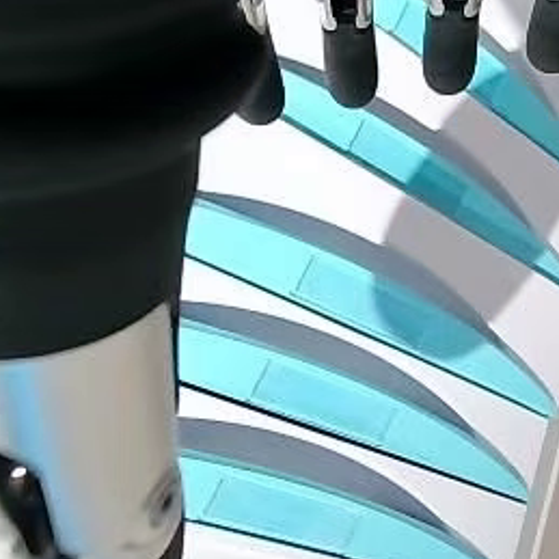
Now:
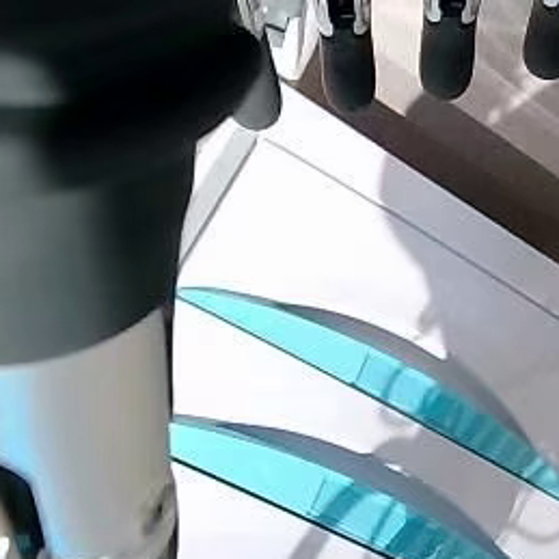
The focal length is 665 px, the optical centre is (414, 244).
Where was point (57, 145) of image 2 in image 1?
on the gripper
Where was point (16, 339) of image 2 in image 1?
on the gripper
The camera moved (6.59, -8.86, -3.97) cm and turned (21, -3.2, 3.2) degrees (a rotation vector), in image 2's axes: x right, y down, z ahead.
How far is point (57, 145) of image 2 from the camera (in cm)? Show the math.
Match in image 1: it moves with the camera, so can't triangulate
Estimated depth ≈ 4.8 cm
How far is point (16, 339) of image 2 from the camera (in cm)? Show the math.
Match in image 1: it moves with the camera, so can't triangulate
Estimated depth ≈ 5.5 cm
